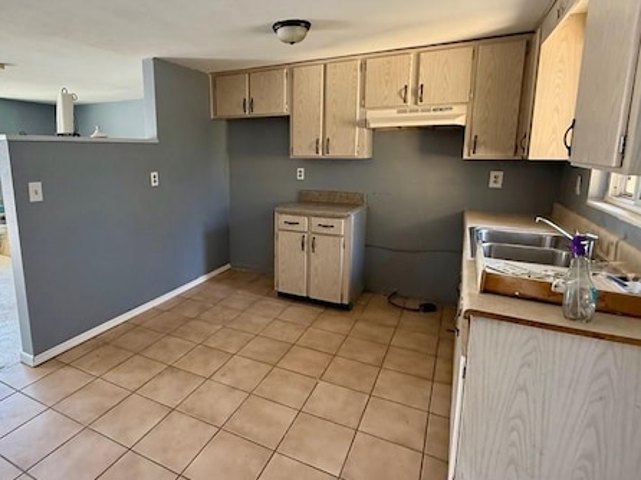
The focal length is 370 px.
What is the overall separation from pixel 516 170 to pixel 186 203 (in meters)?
2.91

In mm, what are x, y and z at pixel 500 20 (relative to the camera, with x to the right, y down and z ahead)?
(1099, -1377, 2416)

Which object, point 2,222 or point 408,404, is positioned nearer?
point 408,404

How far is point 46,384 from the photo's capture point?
2105 millimetres

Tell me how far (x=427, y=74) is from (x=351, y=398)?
2.38m

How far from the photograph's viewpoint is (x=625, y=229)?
1.85 metres

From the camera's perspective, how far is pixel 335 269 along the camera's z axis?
3296 mm

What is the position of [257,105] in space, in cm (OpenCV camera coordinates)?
(-62, -131, 347)

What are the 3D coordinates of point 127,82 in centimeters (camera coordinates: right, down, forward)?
(-235, -191, 408)

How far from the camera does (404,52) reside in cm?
295

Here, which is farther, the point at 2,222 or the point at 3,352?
the point at 2,222

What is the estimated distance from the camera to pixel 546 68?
2379 mm

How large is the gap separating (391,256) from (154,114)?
2554 millimetres

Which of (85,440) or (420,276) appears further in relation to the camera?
(420,276)

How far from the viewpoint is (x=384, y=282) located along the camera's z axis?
381 centimetres

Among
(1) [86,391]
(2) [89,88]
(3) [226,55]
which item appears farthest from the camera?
(2) [89,88]

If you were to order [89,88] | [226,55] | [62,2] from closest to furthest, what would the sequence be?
[62,2] < [226,55] < [89,88]

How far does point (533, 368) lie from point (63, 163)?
2.78 meters

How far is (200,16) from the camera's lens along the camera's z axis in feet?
6.67

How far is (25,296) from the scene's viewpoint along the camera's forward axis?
2.17 m

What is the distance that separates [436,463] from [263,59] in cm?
306

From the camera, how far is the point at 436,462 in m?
1.86

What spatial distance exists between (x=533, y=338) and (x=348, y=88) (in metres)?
2.49
